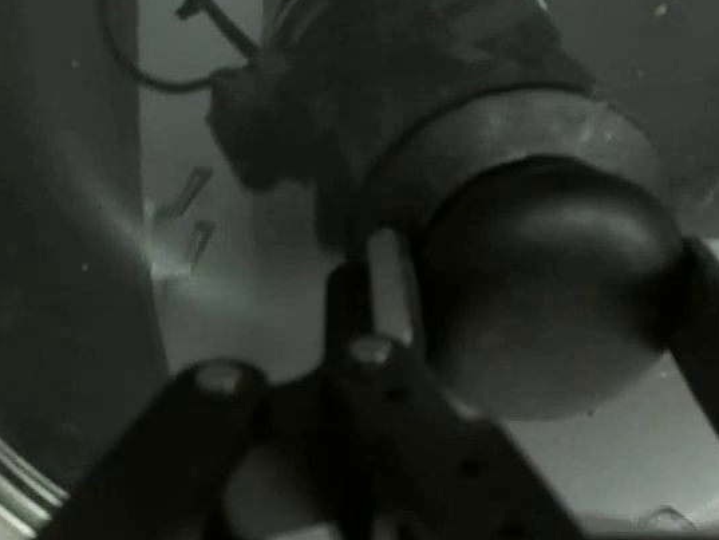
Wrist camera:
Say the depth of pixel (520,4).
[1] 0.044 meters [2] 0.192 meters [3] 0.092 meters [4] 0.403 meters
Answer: 2
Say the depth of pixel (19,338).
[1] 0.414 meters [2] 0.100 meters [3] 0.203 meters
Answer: 3
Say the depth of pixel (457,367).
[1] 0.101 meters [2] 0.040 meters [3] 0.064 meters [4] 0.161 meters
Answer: 4
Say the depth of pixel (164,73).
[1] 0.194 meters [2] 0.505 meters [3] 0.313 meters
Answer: 1
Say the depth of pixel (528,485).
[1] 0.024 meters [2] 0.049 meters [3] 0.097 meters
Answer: 3
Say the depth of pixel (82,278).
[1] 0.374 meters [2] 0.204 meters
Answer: 2
